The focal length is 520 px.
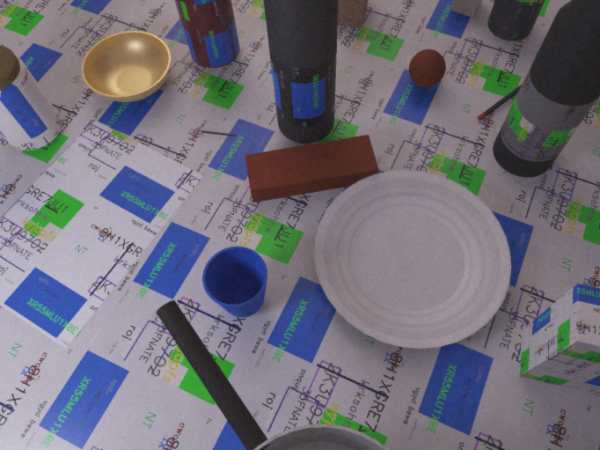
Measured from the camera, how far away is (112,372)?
2.108 ft

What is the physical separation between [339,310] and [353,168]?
205 mm

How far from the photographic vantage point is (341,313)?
641 millimetres

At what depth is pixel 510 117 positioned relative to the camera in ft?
2.302

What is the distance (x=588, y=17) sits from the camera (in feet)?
1.759

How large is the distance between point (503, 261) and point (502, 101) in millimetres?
281

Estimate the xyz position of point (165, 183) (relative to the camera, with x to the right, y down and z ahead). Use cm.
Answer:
(-19.6, -6.0, 76.9)

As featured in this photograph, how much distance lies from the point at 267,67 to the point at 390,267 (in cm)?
40.3

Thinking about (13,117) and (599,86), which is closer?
(599,86)

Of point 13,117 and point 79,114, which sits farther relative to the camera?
point 79,114

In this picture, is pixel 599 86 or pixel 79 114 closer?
pixel 599 86

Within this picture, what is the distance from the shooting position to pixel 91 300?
2.256 feet

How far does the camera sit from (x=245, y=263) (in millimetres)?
657

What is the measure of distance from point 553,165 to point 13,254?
777 millimetres

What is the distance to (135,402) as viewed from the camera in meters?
0.625

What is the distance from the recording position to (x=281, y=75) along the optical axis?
68.1 cm

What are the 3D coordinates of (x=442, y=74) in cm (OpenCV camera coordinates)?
(22.0, -23.2, 80.4)
